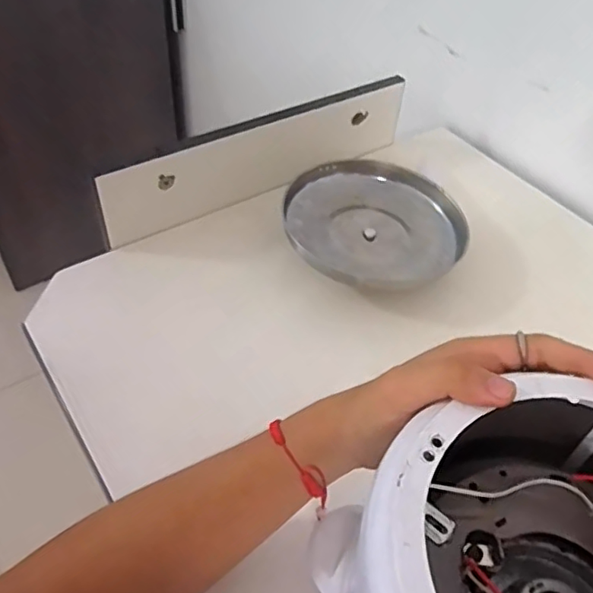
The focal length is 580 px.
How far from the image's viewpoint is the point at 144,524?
355 mm

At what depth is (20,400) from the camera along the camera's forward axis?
125.6cm

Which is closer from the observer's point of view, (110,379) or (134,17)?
(110,379)

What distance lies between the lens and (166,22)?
4.183 ft

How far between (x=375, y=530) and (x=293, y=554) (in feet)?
0.52

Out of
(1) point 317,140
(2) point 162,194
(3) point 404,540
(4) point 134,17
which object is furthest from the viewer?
(4) point 134,17

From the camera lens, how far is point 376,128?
731 mm

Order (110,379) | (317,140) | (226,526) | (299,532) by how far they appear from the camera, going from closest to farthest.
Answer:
(226,526)
(299,532)
(110,379)
(317,140)

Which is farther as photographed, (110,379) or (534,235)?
(534,235)

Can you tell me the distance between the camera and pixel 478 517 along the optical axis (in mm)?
324

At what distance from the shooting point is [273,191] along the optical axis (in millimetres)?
674

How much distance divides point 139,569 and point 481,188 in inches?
21.23

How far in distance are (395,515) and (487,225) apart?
0.45 m

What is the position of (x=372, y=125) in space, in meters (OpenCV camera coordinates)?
(0.095, -0.212, 0.725)

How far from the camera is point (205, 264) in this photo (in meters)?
0.60

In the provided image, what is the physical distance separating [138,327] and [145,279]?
0.178ft

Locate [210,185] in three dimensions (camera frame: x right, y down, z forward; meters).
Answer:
(-0.093, -0.119, 0.626)

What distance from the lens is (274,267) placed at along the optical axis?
607 mm

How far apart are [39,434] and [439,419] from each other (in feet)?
3.87

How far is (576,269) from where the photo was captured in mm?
608

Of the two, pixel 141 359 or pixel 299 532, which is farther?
pixel 141 359

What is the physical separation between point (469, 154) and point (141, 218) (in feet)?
1.33

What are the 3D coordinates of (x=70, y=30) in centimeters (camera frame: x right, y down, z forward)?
(-46.8, -54.9, 120.5)
